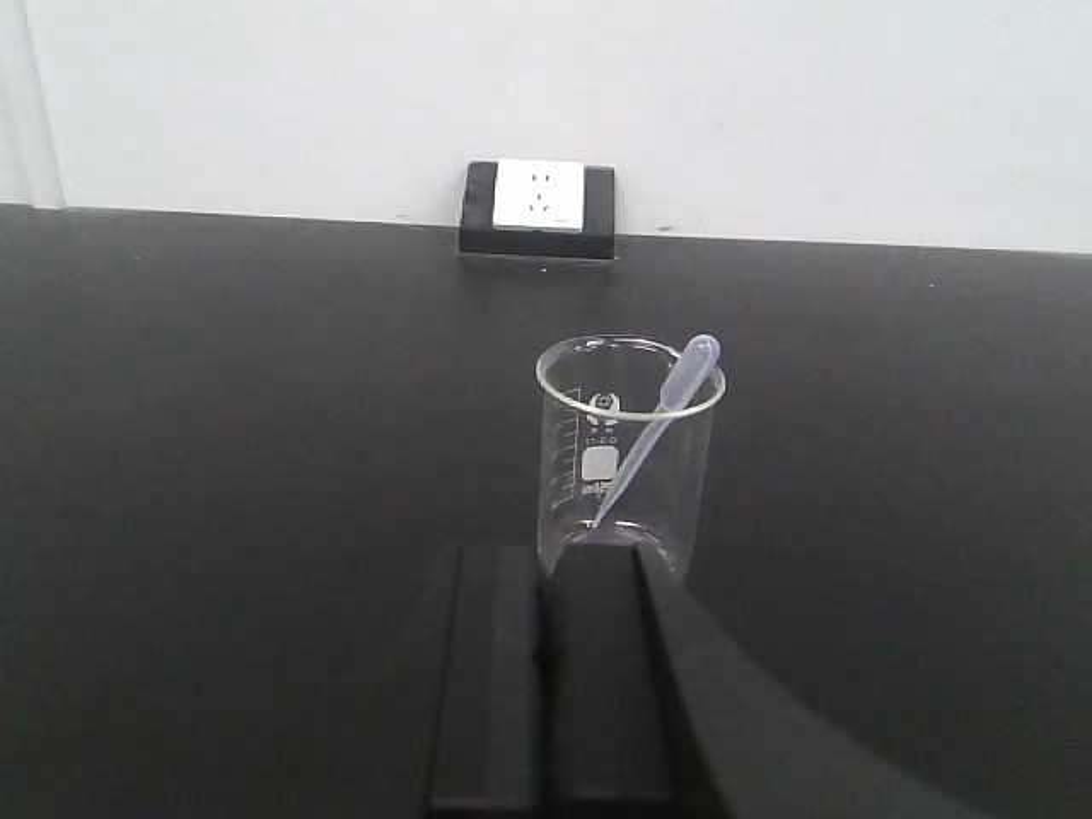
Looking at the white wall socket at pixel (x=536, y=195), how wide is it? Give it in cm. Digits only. 8.4
